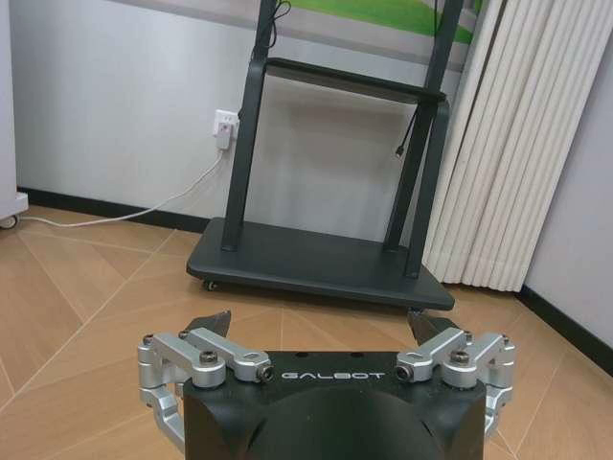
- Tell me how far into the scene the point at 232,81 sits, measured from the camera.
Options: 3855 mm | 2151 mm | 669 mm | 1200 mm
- 1200 mm
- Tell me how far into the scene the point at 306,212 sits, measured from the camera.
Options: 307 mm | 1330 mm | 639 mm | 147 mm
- 1330 mm
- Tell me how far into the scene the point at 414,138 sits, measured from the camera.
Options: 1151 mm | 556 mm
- 1151 mm
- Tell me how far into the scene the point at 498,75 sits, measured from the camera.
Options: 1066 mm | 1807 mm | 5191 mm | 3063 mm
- 1066 mm
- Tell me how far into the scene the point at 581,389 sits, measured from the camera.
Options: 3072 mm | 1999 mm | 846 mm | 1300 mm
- 846 mm
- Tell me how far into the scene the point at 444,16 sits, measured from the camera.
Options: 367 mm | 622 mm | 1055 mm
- 1055 mm
